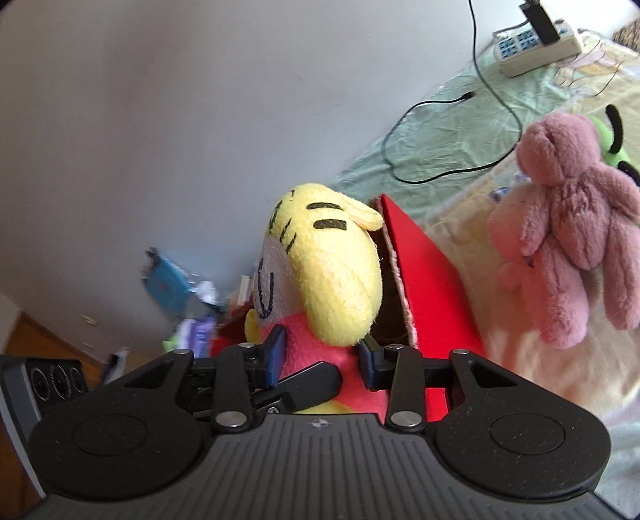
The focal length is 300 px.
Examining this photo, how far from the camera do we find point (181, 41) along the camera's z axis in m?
0.441

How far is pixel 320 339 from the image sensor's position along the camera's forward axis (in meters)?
0.129

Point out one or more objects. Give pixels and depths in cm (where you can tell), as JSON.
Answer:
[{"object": "pink plush", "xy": [568, 239], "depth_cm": 13.3}, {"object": "tiger plush", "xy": [335, 280], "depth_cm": 12.2}, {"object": "green plush", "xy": [616, 140]}]

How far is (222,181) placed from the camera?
70.0 centimetres

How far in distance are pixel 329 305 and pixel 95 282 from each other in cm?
137.8

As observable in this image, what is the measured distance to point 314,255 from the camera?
0.126 meters

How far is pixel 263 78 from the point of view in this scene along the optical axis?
51.8cm

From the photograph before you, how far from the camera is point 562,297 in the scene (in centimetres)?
13.7

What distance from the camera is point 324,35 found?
17.70 inches

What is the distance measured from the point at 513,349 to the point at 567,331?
0.252ft

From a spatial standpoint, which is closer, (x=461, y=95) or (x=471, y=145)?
(x=471, y=145)

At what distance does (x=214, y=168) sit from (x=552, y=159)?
695 mm

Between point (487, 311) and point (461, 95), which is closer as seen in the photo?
point (487, 311)

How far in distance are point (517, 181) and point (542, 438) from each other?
0.305m

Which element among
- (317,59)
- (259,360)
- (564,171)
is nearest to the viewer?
(259,360)

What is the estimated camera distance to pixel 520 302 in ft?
0.698

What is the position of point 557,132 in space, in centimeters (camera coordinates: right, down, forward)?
(14.3, -7.8, 12.6)

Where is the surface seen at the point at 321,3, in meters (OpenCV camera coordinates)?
(-0.001, -0.476, 0.400)
